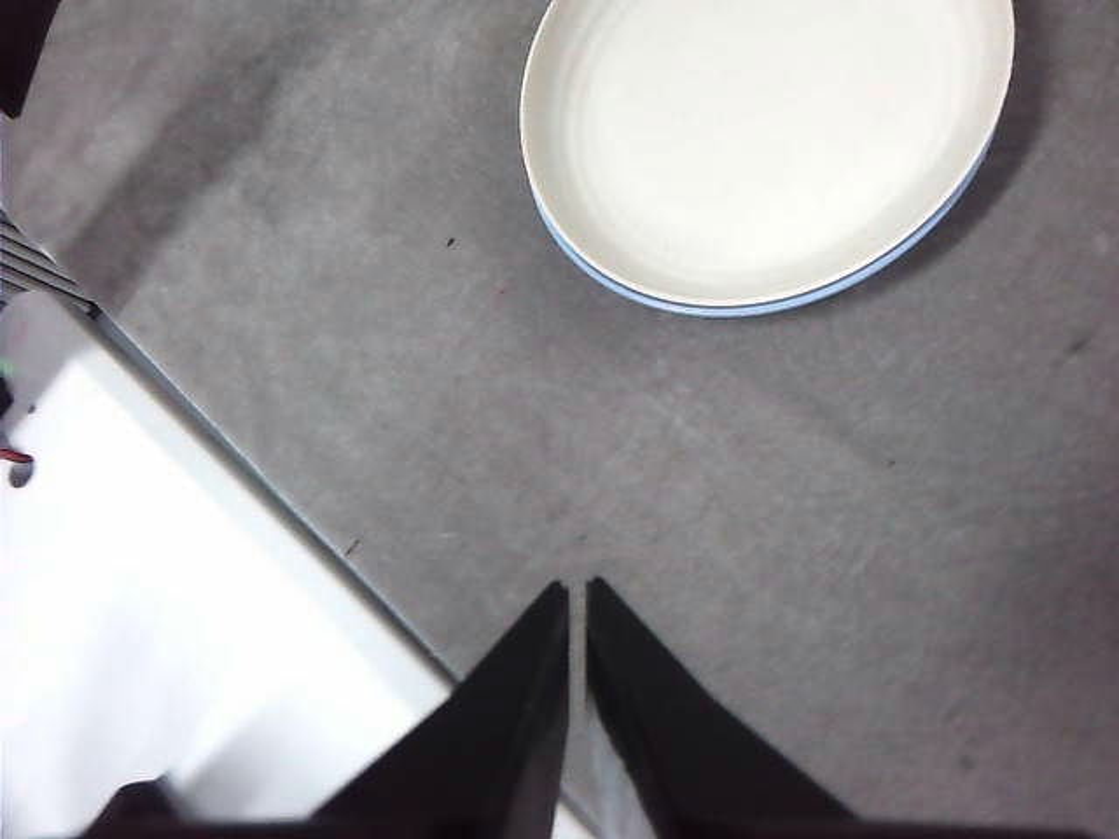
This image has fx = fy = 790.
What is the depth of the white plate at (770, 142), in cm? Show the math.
Actual size: about 19.0 cm
Edges: (523, 159), (983, 159)
Size in the image = 983 - 523 = 460 px
Depth = focal length * actual size / size in the image = 790 * 19.0 / 460 = 32.6 cm
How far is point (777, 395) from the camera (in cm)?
32.7
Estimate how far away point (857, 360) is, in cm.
32.0
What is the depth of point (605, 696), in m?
0.098
